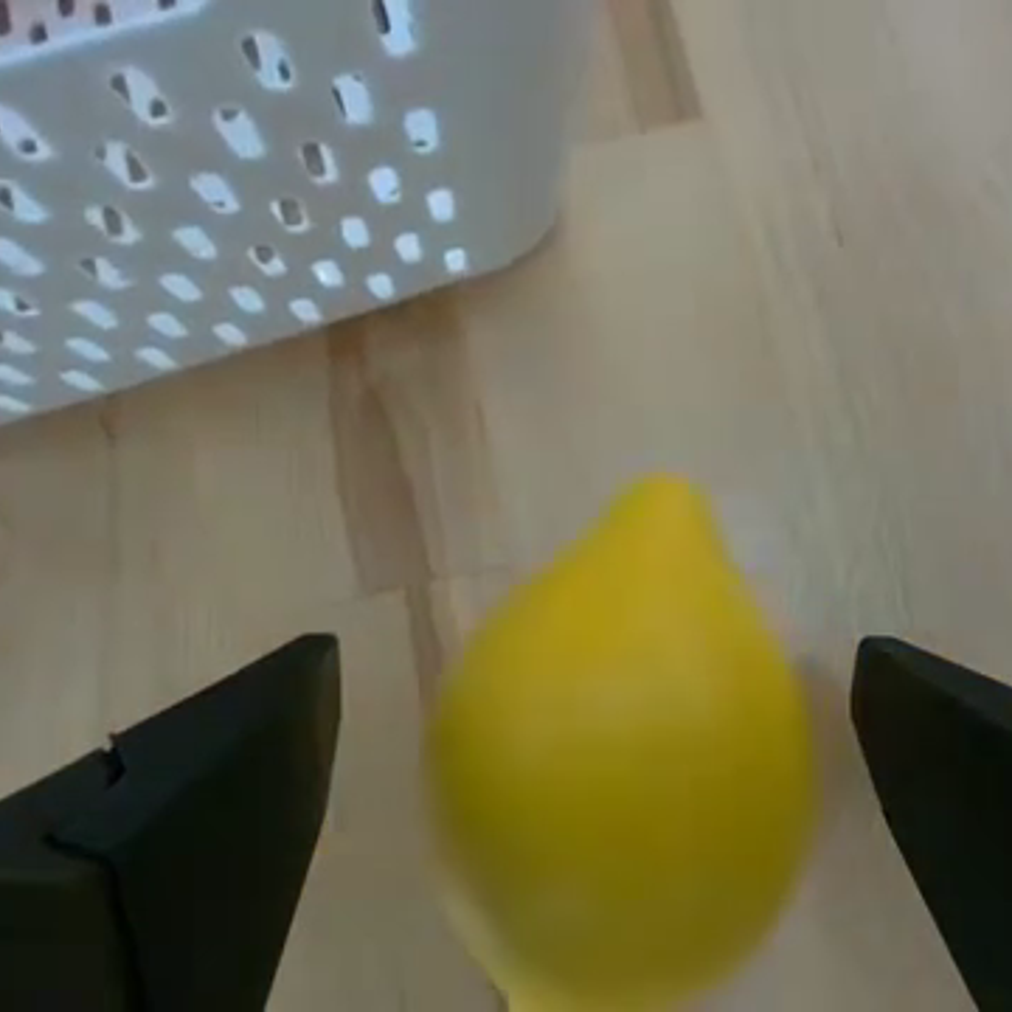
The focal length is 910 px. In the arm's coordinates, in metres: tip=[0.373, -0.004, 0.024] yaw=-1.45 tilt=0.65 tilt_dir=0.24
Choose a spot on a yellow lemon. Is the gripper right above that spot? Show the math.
Yellow lemon: pixel (622, 743)
Going straight down, the gripper lands at: (601, 677)
Offset right in the picture ≈ 0.002 m
Offset up in the picture ≈ -0.008 m
Picture right, in the arm's axes = (cos(yaw), sin(yaw)) = (cos(-1.45), sin(-1.45)) = (0.121, -0.993)
Picture up, in the arm's axes = (-sin(yaw), cos(yaw)) = (0.993, 0.121)
Move = offset right × picture right + offset up × picture up = 0.002 × (0.121, -0.993) + (-0.008) × (0.993, 0.121) = (-0.008, -0.003) m
Target = tip + move = (0.373, -0.004) + (-0.008, -0.003) = (0.365, -0.007) m
Distance to move = √((-0.008)² + (-0.003)²) = 0.009 m
Lined up (within 0.02 m)? 0.009 < 0.02, so yes
